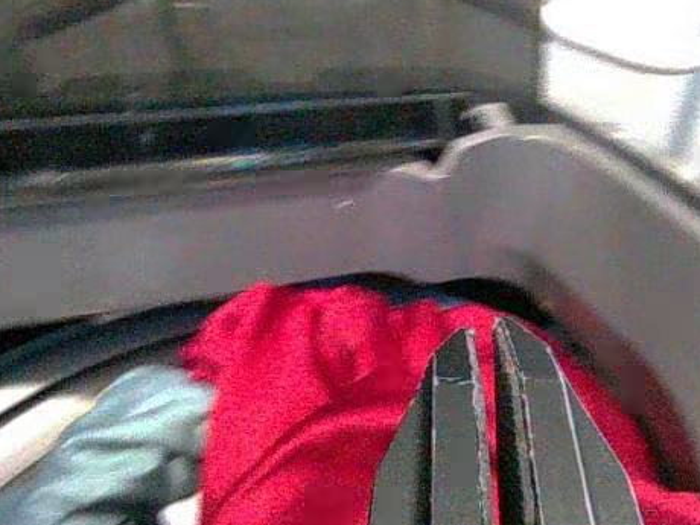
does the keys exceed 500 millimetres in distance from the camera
No keys in view.
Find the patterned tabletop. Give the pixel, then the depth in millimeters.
Not found.
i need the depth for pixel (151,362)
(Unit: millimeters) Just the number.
390
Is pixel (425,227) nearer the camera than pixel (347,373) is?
No.
